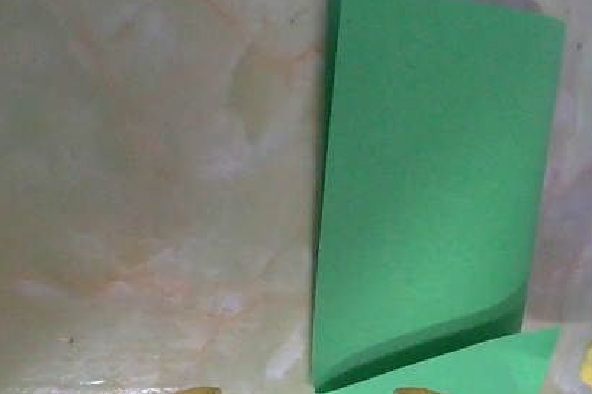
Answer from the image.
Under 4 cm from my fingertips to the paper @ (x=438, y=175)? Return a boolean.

false

